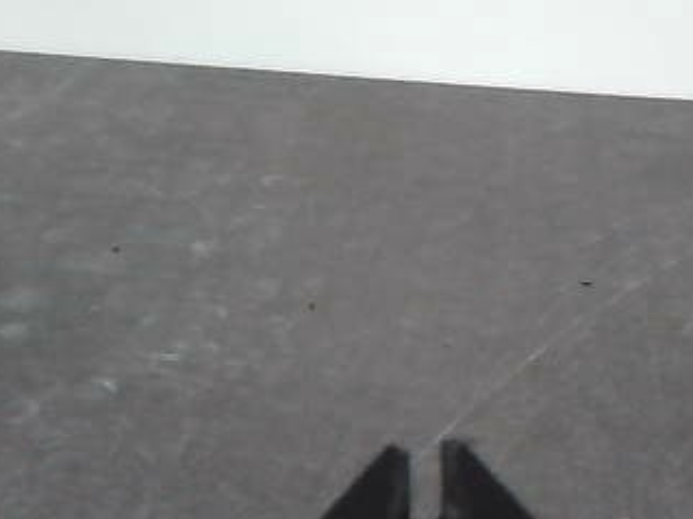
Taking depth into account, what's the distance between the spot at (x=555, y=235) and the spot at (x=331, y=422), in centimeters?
19.4 cm
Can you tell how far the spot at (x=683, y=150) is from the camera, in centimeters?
62.2 cm
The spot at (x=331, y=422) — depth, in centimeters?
36.7 cm
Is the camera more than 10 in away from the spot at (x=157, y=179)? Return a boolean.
true
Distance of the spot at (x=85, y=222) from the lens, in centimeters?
50.5 cm
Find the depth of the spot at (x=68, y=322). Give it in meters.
0.422 m
